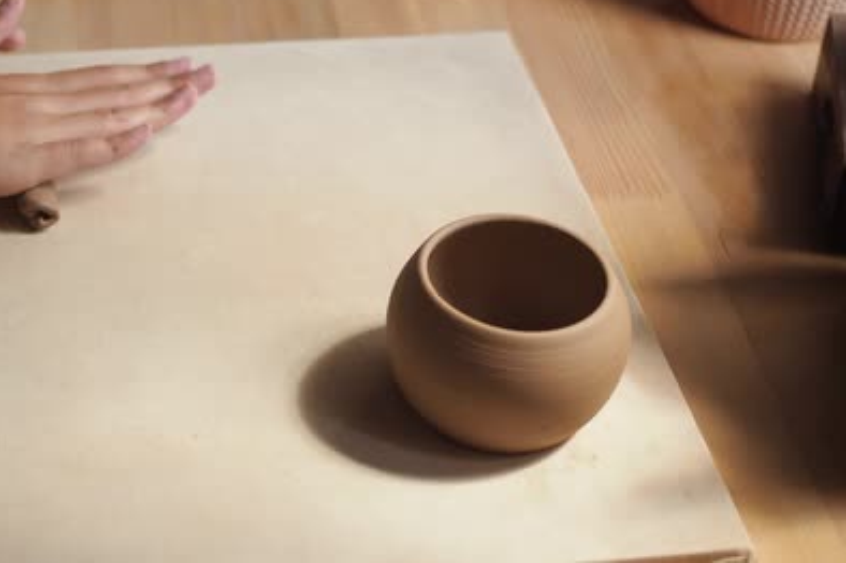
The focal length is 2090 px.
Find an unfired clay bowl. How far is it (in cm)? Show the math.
Location: (507, 331)
Edge pixels: (394, 295), (623, 368)
Size in pixels = sqrt((623 - 394)^2 + (368 - 295)^2) = 240 px
True size: about 10.8 cm
Depth = focal length * true size / size in pixels = 2090 * 10.8 / 240 = 94.0 cm
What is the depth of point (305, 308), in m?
1.040
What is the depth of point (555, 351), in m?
0.909
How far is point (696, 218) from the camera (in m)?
1.108
